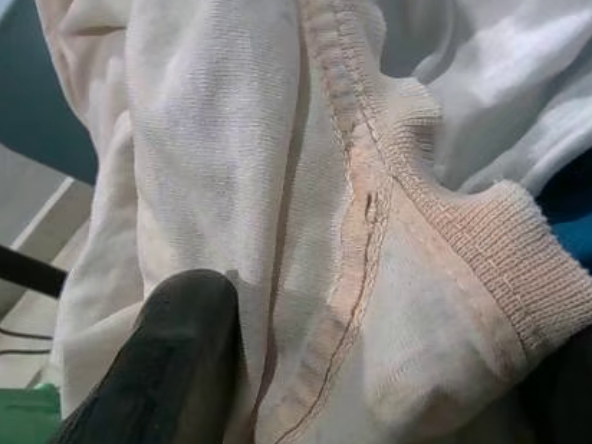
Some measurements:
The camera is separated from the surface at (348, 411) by 7.9 cm.
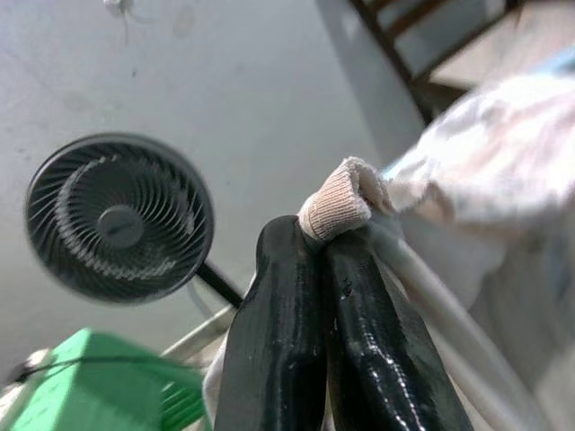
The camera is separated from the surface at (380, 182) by 9.4 cm.
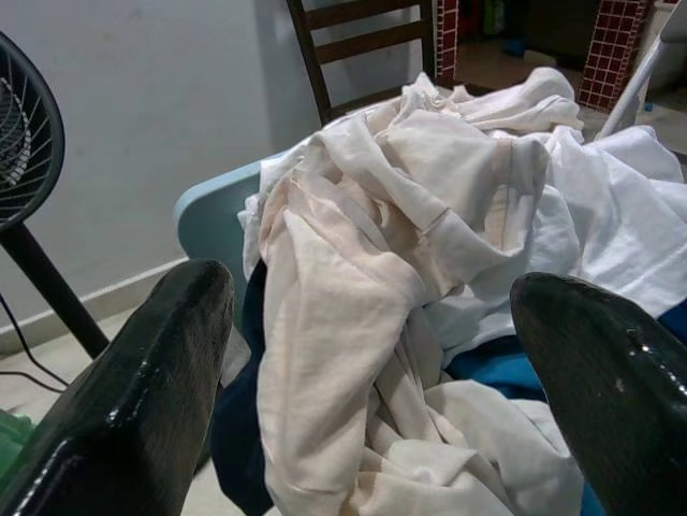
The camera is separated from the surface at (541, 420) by 17.7 cm.
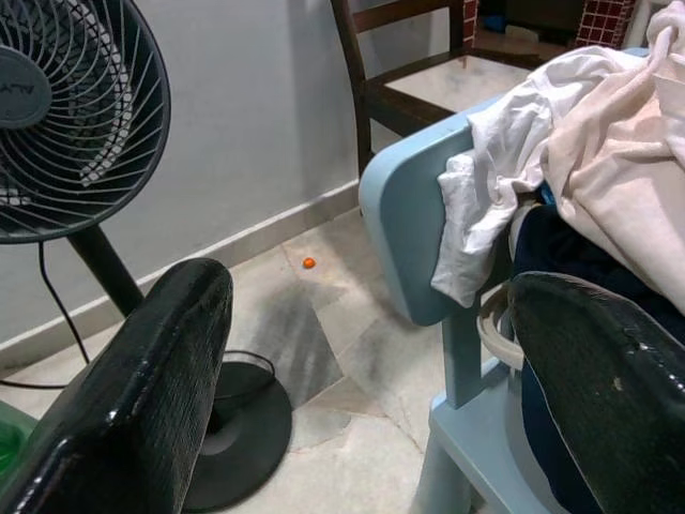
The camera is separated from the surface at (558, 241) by 27.8 cm.
